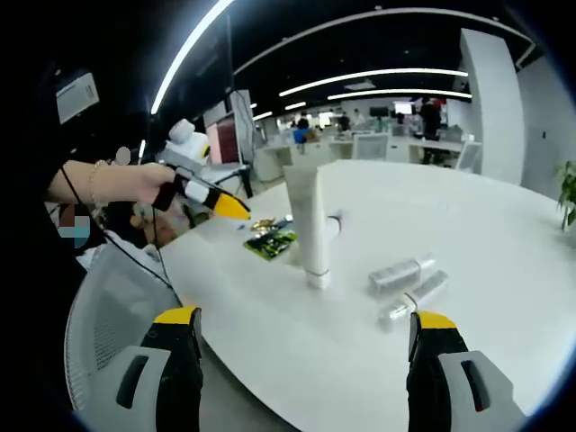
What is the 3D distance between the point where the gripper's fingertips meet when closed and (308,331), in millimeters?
131

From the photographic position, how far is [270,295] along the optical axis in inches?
11.62

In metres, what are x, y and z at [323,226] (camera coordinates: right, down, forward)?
(0.031, 0.003, 0.242)

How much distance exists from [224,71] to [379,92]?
5619 mm

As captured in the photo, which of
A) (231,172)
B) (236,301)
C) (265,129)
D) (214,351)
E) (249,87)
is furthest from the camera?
(265,129)

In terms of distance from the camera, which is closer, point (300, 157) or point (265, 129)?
point (300, 157)

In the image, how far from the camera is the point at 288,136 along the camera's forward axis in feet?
10.702

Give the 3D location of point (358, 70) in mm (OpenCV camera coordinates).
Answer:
(1529, -3942, 3521)

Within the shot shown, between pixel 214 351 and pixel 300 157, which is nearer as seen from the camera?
pixel 214 351

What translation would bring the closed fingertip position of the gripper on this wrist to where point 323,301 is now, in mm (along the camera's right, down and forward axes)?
(25, 61, 139)

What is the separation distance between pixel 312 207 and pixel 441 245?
299mm

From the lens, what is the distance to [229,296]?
0.302 metres

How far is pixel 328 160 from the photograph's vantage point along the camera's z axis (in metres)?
2.717

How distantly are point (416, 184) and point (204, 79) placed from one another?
95.6cm

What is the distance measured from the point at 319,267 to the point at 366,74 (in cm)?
552.2

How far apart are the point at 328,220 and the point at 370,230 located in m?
0.101

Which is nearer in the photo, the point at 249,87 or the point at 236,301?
the point at 236,301

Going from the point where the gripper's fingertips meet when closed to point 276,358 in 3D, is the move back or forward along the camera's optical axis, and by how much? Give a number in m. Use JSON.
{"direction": "forward", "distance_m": 0.066}

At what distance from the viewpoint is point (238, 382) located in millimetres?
168

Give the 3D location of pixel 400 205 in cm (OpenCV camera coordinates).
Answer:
(29.3, -5.4, 49.7)

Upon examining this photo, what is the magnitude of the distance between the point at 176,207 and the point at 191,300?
5.209ft

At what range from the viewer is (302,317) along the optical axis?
248 mm

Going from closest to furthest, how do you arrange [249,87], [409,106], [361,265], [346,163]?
[361,265], [346,163], [409,106], [249,87]

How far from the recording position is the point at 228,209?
0.234 metres

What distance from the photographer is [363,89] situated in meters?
4.344

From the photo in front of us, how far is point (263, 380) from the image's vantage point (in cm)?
16.6

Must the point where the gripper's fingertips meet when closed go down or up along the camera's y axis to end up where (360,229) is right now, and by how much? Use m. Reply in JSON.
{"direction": "up", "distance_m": 0.042}
